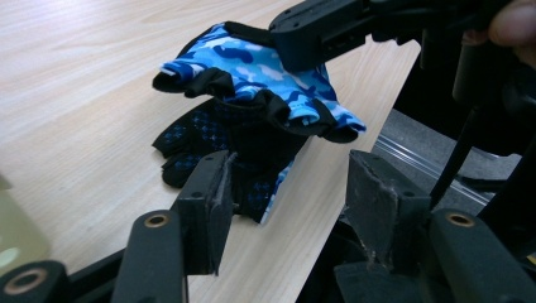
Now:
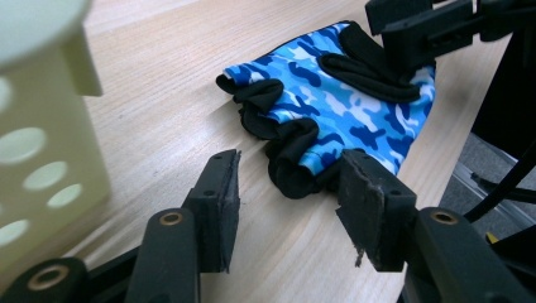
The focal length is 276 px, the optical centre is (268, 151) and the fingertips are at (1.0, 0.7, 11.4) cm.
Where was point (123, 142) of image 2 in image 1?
[62, 208]
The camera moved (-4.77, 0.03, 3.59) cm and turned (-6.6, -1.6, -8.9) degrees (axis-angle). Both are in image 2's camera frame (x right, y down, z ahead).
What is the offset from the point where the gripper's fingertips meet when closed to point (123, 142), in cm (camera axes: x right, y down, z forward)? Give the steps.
Match in image 1: (62, 208)
Lens distortion: small
Without the rotation = (62, 208) rotated by (6.6, 1.6, 8.9) degrees = (72, 144)
Disparity in x = 72 - 123 = -51 px
Pixels from centre = 72 - 268 = -196 px
Depth = (focal length × move right - pixels from centre × move ahead) / disparity = (276 × (-4.77) - (-196) × 3.59) / (-51) = (-1316.52 - (-703.64)) / (-51) = -612.88 / (-51) = 12.0 cm
Right of the camera = (x - centre x) × depth / focal length = (123 - 268) × 12.0 / 276 = -6.3 cm
Down from the camera = (y - centre y) × depth / focal length = (142 - 151) × 12.0 / 276 = -0.4 cm
From the fingertips = (right, down, depth) - fingertips = (-6.3, -0.4, 12.0) - (1.0, 0.7, 11.4) = (-7.3, -1.1, 0.6) cm
Is that point where the fingertips would close? no
